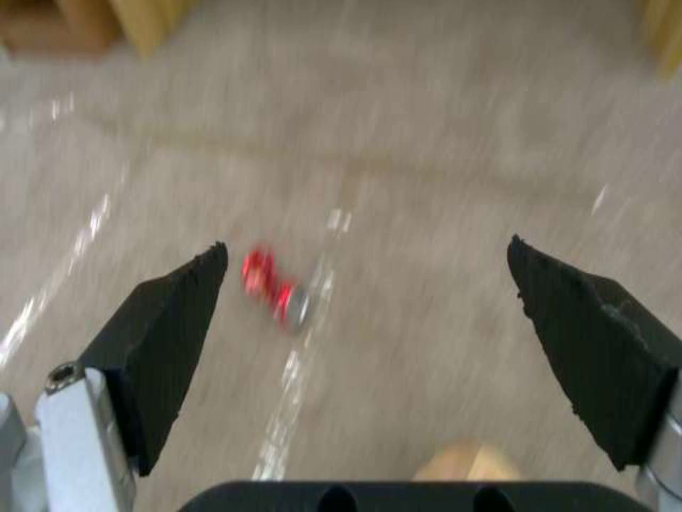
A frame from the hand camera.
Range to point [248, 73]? 85.4 centimeters
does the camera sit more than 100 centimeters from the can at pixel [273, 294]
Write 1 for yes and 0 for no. 0
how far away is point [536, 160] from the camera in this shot 60.1 centimeters
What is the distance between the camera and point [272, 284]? 55.3 centimeters
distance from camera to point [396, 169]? 64.1 centimeters
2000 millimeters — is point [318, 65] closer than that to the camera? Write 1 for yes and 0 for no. 1
